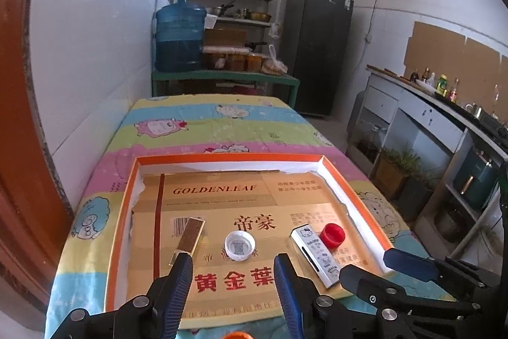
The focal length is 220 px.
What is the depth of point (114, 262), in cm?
17.3
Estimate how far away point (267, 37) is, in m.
1.832
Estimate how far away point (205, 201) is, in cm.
28.0
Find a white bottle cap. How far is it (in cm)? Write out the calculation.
Position in the image: (239, 244)
Edge pixels: (224, 245), (254, 245)
Apparent size = 254 - 224 = 30 px
True size ≈ 3.1 cm
Depth = focal length × true size / apparent size = 220 × 3.1 / 30 = 22.7 cm
